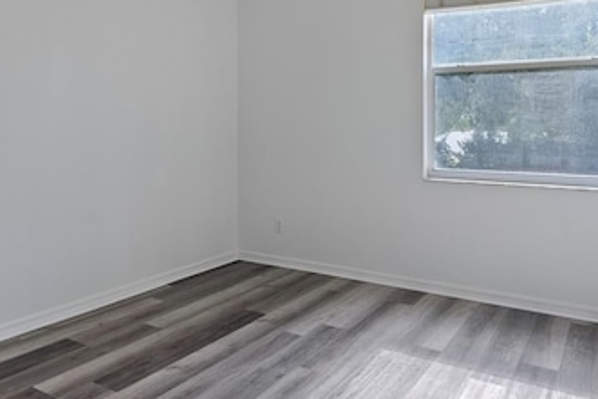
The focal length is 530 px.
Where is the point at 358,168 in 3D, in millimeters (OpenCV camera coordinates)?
(454, -254, 4188)

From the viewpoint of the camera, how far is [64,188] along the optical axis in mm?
3220

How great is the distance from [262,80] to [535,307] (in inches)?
105

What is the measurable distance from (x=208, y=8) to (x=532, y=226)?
2.93 metres

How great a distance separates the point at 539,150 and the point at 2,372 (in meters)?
3.37

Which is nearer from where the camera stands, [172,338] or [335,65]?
[172,338]

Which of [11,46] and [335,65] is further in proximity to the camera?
[335,65]

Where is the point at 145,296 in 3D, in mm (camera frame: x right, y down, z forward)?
(-1076, 663, 3760)

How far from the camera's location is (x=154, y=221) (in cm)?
392

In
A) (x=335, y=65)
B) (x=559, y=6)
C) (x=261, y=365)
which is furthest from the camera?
(x=335, y=65)

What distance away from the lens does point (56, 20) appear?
3051mm

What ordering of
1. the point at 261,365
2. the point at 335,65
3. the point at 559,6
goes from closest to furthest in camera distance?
the point at 261,365
the point at 559,6
the point at 335,65

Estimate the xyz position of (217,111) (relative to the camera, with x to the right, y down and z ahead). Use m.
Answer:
(-0.70, -0.76, 4.46)

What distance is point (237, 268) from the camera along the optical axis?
453cm

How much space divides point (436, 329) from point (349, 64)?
2.03 metres

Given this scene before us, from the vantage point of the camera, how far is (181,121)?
4.09 metres

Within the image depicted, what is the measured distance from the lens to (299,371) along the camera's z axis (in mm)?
2754

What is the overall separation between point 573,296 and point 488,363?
3.32 ft

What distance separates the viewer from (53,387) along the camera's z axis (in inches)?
98.6

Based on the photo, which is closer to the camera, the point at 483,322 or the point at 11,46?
the point at 11,46

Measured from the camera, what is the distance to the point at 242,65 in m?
4.59

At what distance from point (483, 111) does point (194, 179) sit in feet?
7.34

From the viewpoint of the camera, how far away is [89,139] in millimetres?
3352
